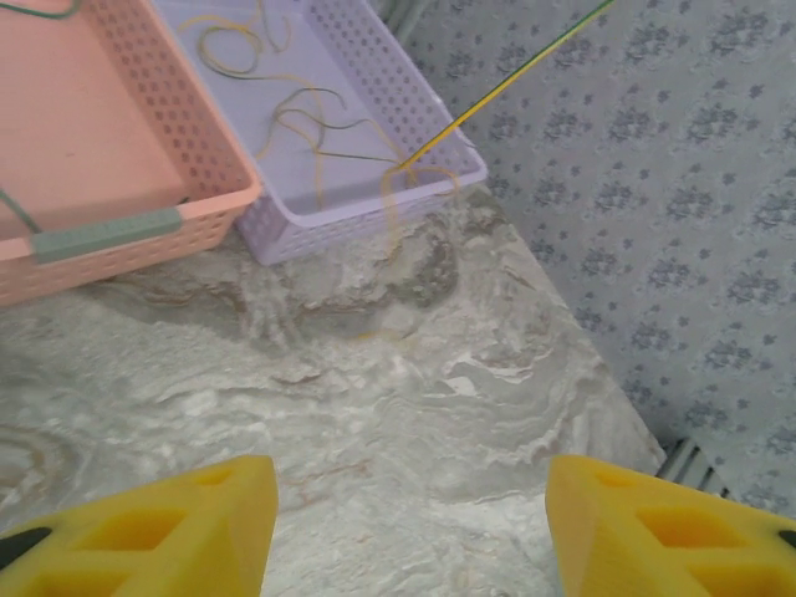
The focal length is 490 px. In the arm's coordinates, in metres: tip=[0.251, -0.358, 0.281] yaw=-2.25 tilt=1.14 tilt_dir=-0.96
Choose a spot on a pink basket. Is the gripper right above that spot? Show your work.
Pink basket: pixel (122, 161)
Where the gripper would land: (173, 587)
Error right in the picture ≈ -0.117 m
Error up in the picture ≈ 0.286 m
Picture right, in the arm's axes = (cos(yaw), sin(yaw)) = (cos(-2.25), sin(-2.25)) = (-0.628, -0.778)
Picture up, in the arm's axes = (-sin(yaw), cos(yaw)) = (0.778, -0.628)
Move = error right × picture right + error up × picture up = -0.117 × (-0.628, -0.778) + 0.286 × (0.778, -0.628) = (0.296, -0.089) m
Goal = tip + move = (0.251, -0.358) + (0.296, -0.089) = (0.547, -0.447) m
Length of the move = √(0.296² + (-0.089)²) = 0.309 m
Lined up (within 0.02 m)? 0.309 ≥ 0.02, so no
